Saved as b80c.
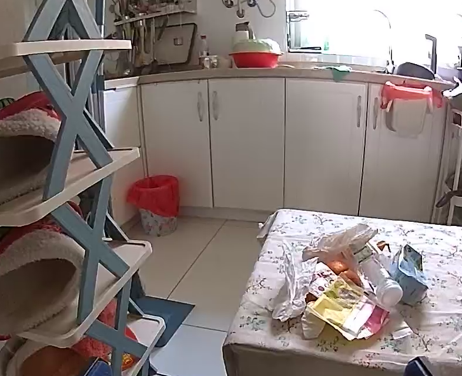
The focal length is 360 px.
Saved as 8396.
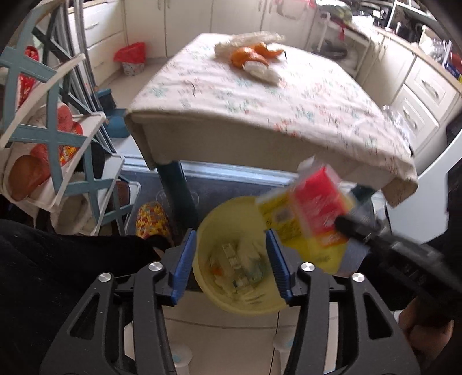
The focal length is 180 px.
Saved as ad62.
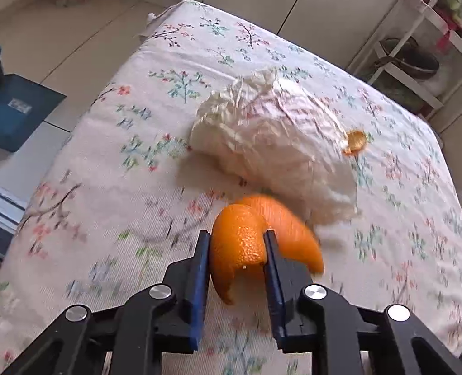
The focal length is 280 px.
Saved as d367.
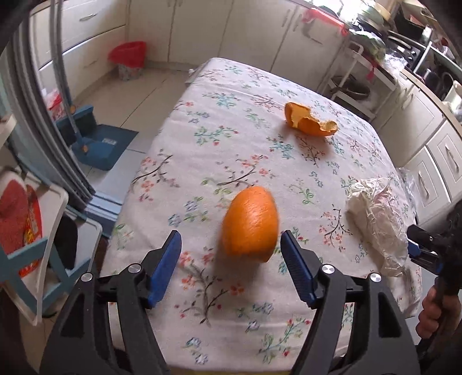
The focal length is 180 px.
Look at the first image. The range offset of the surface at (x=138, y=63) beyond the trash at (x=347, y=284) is 1.624 m.
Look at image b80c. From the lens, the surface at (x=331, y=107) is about 1.601 m away.
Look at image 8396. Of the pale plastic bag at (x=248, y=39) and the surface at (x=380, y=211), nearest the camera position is the pale plastic bag at (x=248, y=39).
